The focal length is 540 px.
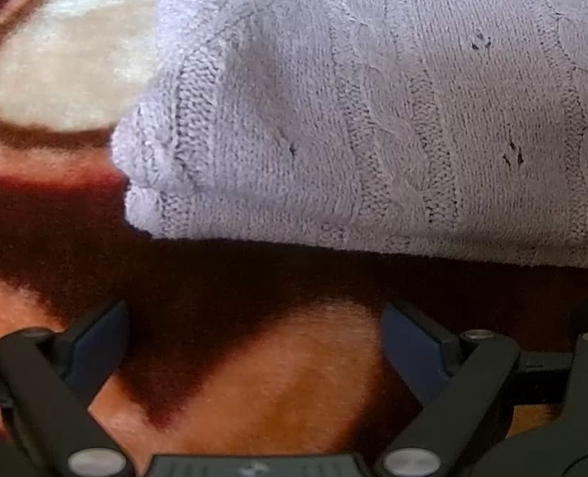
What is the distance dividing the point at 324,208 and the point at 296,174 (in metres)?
0.014

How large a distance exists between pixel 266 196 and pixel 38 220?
8.4 centimetres

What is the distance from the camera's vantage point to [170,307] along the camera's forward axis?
0.163 meters

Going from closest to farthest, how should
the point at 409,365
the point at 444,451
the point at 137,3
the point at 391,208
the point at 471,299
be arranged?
the point at 444,451
the point at 409,365
the point at 391,208
the point at 471,299
the point at 137,3

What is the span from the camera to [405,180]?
0.508 feet

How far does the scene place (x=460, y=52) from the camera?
177mm

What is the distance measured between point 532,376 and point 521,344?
0.084 meters

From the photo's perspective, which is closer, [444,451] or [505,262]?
[444,451]

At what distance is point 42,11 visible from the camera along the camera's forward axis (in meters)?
0.249

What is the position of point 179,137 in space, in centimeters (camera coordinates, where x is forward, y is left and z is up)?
(13.3, 2.9, 2.6)

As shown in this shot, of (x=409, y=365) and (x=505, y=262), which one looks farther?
(x=505, y=262)

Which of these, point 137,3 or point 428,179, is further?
point 137,3

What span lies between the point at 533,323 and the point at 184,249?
0.122m

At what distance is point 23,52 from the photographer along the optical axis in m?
0.222

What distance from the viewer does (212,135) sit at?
13.5 centimetres

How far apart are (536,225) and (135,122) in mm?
127

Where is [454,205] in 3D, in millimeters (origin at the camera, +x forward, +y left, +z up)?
(158, -49, 9)

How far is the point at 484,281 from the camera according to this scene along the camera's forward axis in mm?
180

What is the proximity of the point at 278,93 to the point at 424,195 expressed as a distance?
5.3 centimetres

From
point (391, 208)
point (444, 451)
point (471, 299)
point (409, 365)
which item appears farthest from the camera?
point (471, 299)

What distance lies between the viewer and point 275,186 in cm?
14.6

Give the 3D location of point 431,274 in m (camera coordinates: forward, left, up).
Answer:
(0.178, -0.046, -0.013)

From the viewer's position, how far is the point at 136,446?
0.141 metres
